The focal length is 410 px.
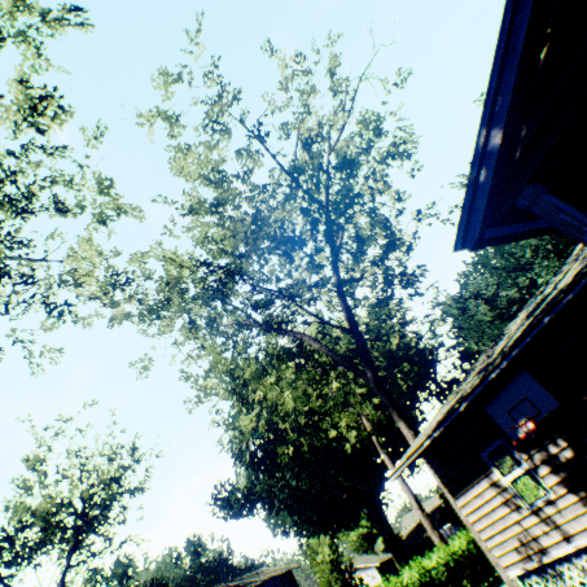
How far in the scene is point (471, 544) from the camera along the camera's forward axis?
24006 millimetres

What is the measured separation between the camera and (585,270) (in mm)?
7883

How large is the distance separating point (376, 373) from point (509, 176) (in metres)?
15.5

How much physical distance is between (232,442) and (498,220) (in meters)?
44.3

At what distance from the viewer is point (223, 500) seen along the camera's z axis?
4918 cm

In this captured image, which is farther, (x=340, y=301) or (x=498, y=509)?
(x=340, y=301)

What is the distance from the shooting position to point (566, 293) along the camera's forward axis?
27.0 ft

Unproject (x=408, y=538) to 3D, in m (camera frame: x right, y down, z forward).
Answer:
(17.23, 37.56, 66.25)

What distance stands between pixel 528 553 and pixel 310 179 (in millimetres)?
16045

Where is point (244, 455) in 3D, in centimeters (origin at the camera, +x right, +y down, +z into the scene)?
(-568, 1792, 4574)

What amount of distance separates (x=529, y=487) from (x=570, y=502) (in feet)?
59.6

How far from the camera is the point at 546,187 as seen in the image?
4770 mm

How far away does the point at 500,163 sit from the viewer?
4470 mm

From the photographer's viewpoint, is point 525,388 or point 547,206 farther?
point 525,388

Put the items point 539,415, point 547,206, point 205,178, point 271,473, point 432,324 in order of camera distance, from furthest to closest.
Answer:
point 271,473
point 432,324
point 205,178
point 539,415
point 547,206

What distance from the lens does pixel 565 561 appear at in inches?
422

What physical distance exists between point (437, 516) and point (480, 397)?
6364 centimetres

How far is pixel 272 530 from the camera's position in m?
51.1

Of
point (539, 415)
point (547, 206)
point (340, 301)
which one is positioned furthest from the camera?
point (340, 301)

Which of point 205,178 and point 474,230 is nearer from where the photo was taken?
point 474,230

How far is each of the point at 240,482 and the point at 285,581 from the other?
42.4 ft

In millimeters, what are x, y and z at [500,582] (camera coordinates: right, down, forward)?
(9654, 13684, 20954)

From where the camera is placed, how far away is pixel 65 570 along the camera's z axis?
39455mm
